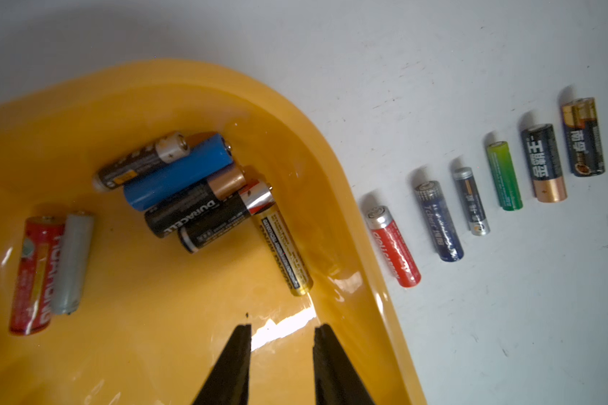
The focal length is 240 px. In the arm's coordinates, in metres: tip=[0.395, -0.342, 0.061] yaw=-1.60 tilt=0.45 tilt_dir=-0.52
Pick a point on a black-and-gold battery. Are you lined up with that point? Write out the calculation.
Black-and-gold battery: pixel (539, 143)
Going straight down, the gripper lands at: (269, 287)
Offset right in the image: about 0.176 m
Offset up in the image: about 0.077 m
Image right, in the arm's axes = (cos(yaw), sin(yaw)) = (cos(-1.60), sin(-1.60)) = (-0.029, -1.000)
Image up, in the arm's axes = (-sin(yaw), cos(yaw)) = (1.000, -0.029)
Move = offset right * image right + offset up * image up = 0.176 * (-0.029, -1.000) + 0.077 * (1.000, -0.029) = (0.072, -0.178) m
New position = tip + move = (0.395, -0.342) + (0.072, -0.178) = (0.467, -0.520) m
Distance to move = sqrt(0.072^2 + (-0.178)^2) = 0.192 m
Lined up (within 0.02 m)? 0.192 >= 0.02, so no
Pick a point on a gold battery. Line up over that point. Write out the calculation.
Gold battery: pixel (270, 221)
Going straight down, the gripper lands at: (269, 287)
Offset right in the image: about -0.001 m
Offset up in the image: about 0.037 m
Image right, in the arm's axes = (cos(yaw), sin(yaw)) = (cos(-1.60), sin(-1.60)) = (-0.029, -1.000)
Image up, in the arm's axes = (-sin(yaw), cos(yaw)) = (1.000, -0.029)
Move = offset right * image right + offset up * image up = -0.001 * (-0.029, -1.000) + 0.037 * (1.000, -0.029) = (0.037, 0.000) m
New position = tip + move = (0.395, -0.342) + (0.037, 0.000) = (0.432, -0.342) m
Distance to move = sqrt(0.037^2 + 0.000^2) = 0.037 m
Already lined up (within 0.02 m)? 0.037 >= 0.02, so no
